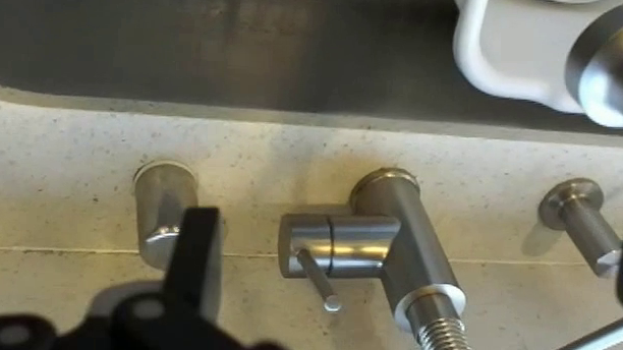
Between the spot at pixel (x=402, y=254) and the spot at pixel (x=507, y=174), the one that lies farther from the camera is the spot at pixel (x=507, y=174).
The spot at pixel (x=21, y=75) has a depth from the camera of 49.0 centimetres.
The real-world distance between the spot at pixel (x=507, y=174) and the spot at pixel (x=402, y=254) is approximately 13.3 centimetres.
The distance between the lens and the spot at pixel (x=33, y=248) is 54.1 centimetres.
Seen from the camera, the spot at pixel (x=110, y=186) lies at a depth of 52.1 centimetres.
In this image, the depth of the spot at pixel (x=285, y=315) is roughly 54.8 centimetres.
Measured in 3D, the distance from the spot at pixel (x=33, y=248) to the spot at pixel (x=373, y=144) is 26.0 centimetres.
The estimated depth of the spot at pixel (x=373, y=144) from the camera is 54.2 centimetres.
